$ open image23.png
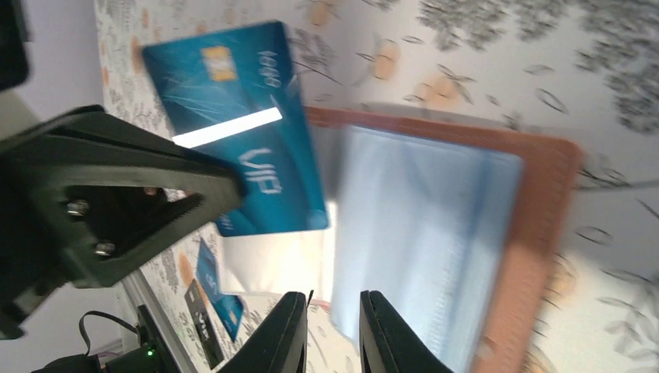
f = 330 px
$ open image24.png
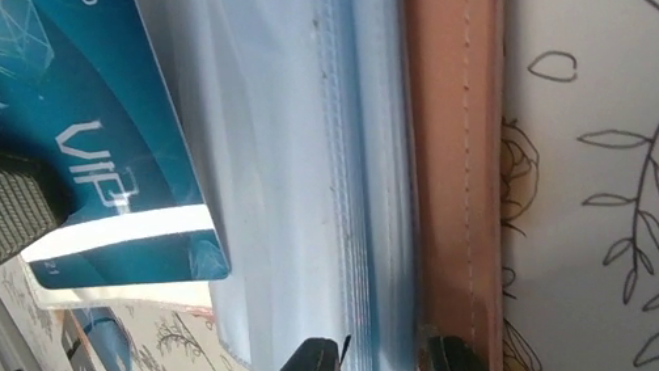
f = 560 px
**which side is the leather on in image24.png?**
Right.

